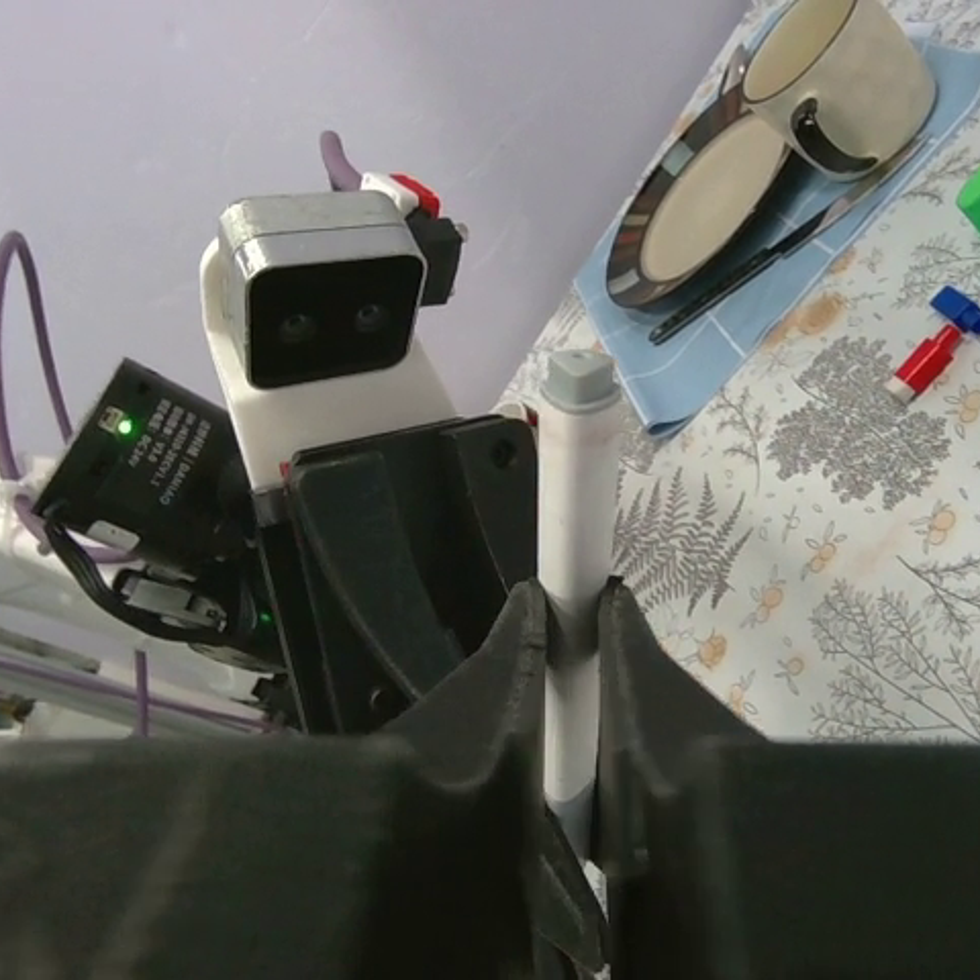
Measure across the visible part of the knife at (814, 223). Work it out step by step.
Actual size ≈ 22.1 cm
Opposite edges: (650, 340), (915, 152)
Size in pixels = √((915 − 650)² + (340 − 152)²) = 325 px
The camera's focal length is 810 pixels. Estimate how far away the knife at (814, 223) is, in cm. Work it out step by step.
Depth = focal length × actual size ÷ size in pixels = 810 × 22.1 ÷ 325 = 55.1 cm
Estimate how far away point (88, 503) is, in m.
0.243
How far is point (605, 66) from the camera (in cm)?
81.9
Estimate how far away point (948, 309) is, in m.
0.382
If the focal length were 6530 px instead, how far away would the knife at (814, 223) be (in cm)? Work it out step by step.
Depth = focal length × actual size ÷ size in pixels = 6530 × 22.1 ÷ 325 = 444.0 cm
